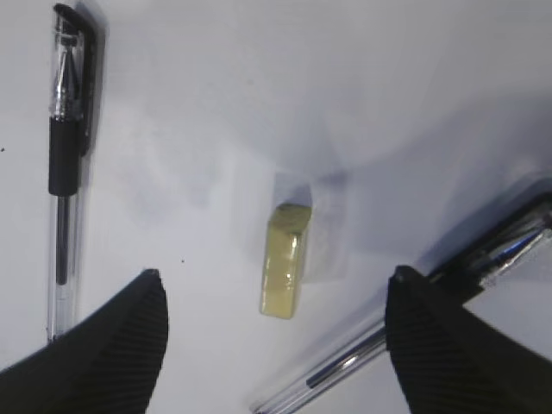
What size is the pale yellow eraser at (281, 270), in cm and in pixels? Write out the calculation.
Real size ≈ 3.8 cm
Edge pixels: (275, 316), (291, 204)
Apparent size = √((291 - 275)² + (316 - 204)²) = 113 px
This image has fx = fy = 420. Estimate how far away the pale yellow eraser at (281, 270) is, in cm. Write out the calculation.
Depth = focal length · real size / apparent size = 420 · 3.8 / 113 = 14.1 cm
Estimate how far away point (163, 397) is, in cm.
20.0
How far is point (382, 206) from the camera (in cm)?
14.2
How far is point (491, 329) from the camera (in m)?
0.084
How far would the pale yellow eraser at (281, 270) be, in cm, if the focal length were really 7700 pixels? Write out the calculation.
Depth = focal length · real size / apparent size = 7700 · 3.8 / 113 = 258.9 cm
